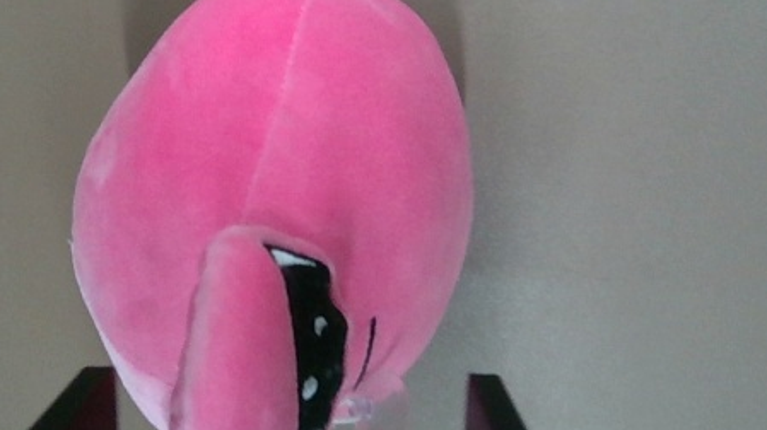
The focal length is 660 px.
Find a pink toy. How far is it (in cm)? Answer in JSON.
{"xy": [279, 145], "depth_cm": 18.0}
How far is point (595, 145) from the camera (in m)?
0.286
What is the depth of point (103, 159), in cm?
21.4
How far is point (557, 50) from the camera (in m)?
0.274
